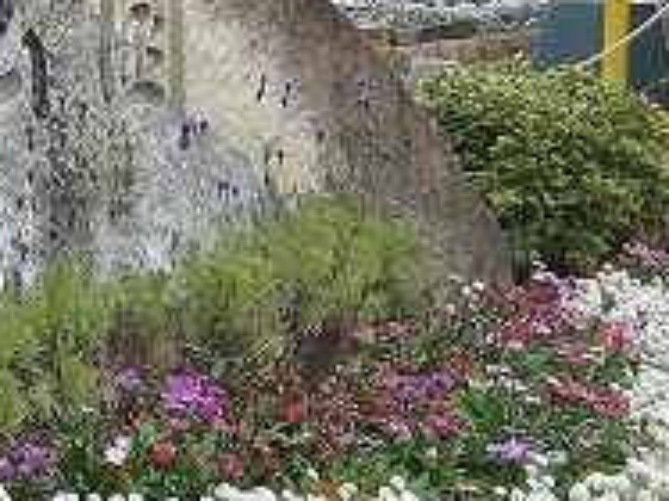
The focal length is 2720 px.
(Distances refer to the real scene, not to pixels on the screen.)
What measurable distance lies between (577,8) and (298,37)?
25.7 ft

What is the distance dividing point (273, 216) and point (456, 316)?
2.41ft

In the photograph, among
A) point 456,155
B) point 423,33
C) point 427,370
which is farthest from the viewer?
point 423,33

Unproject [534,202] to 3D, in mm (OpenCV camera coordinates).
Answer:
(637, -155, 8902)

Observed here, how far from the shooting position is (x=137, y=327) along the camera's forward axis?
6420 mm

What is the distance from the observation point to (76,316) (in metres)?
6.09

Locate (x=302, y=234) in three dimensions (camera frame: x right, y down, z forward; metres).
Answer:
(-0.08, -0.04, 7.19)

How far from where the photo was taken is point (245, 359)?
264 inches

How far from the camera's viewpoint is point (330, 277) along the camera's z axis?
7.10 meters

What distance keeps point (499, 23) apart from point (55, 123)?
59.4ft

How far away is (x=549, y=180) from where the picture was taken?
29.4 feet

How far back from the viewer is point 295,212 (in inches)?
290

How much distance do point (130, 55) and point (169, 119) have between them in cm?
24

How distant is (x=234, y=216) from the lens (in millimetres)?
7116

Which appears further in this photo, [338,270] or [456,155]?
[456,155]

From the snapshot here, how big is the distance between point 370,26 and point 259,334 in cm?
1531

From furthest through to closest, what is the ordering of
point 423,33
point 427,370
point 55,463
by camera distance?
point 423,33 → point 427,370 → point 55,463

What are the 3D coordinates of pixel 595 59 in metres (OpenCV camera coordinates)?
(1.27, -0.94, 13.69)

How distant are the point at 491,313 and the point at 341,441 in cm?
171

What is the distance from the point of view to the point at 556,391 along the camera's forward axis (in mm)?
6862

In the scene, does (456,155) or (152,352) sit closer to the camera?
(152,352)

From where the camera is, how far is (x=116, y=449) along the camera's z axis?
5666 mm
